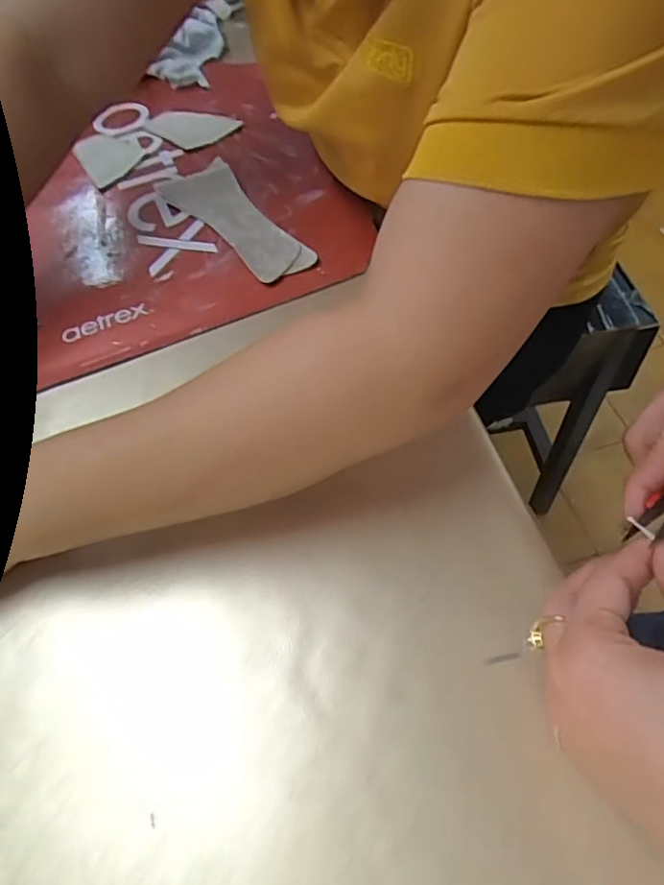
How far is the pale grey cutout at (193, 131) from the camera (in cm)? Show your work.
Endpoints: (145, 123), (237, 131)
Physical span ≈ 8.7 cm
Span in pixels = √((237 - 145)² + (131 - 123)²) = 92 px
Focal length ≈ 570 px
Distance from the camera = focal length · physical span / span in pixels = 570 · 8.7 / 92 = 53.9 cm
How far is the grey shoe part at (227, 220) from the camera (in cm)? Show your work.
Endpoints: (155, 188), (317, 260)
Physical span ≈ 14.1 cm
Span in pixels = √((317 - 155)² + (260 - 188)²) = 177 px
Distance from the camera = focal length · physical span / span in pixels = 570 · 14.1 / 177 = 45.4 cm
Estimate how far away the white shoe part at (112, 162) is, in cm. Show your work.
Endpoints: (84, 171), (134, 137)
Physical span ≈ 5.6 cm
Span in pixels = √((134 - 84)² + (171 - 137)²) = 60 px
Distance from the camera = focal length · physical span / span in pixels = 570 · 5.6 / 60 = 53.2 cm
